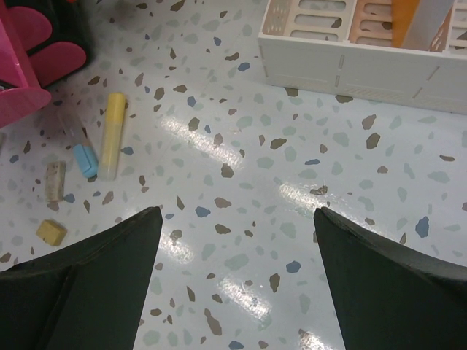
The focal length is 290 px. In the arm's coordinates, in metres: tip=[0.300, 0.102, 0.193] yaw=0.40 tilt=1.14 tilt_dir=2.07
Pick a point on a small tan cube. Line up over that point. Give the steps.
Small tan cube: pixel (52, 232)
Where the gripper would land: (273, 235)
Offset right in the picture ~ -0.281 m
Offset up in the picture ~ 0.006 m
Picture right, in the arm's axes = (cos(yaw), sin(yaw)) = (cos(0.40), sin(0.40)) = (0.921, 0.389)
Picture up, in the arm's axes = (-sin(yaw), cos(yaw)) = (-0.389, 0.921)
Move = offset right * picture right + offset up * picture up = -0.281 * (0.921, 0.389) + 0.006 * (-0.389, 0.921) = (-0.261, -0.104) m
Target = tip + move = (0.300, 0.102) + (-0.261, -0.104) = (0.039, -0.002) m
Length of the move = sqrt((-0.261)**2 + (-0.104)**2) = 0.281 m
Lined up before moving (within 0.02 m)? 0.281 >= 0.02, so no
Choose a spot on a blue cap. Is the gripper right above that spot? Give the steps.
Blue cap: pixel (85, 156)
Where the gripper would land: (273, 235)
Offset right in the picture ~ -0.241 m
Offset up in the picture ~ 0.104 m
Picture right, in the arm's axes = (cos(yaw), sin(yaw)) = (cos(0.40), sin(0.40)) = (0.921, 0.389)
Picture up, in the arm's axes = (-sin(yaw), cos(yaw)) = (-0.389, 0.921)
Move = offset right * picture right + offset up * picture up = -0.241 * (0.921, 0.389) + 0.104 * (-0.389, 0.921) = (-0.262, 0.002) m
Target = tip + move = (0.300, 0.102) + (-0.262, 0.002) = (0.038, 0.104) m
Length of the move = sqrt((-0.262)**2 + 0.002**2) = 0.262 m
Lined up (within 0.02 m)? 0.262 >= 0.02, so no
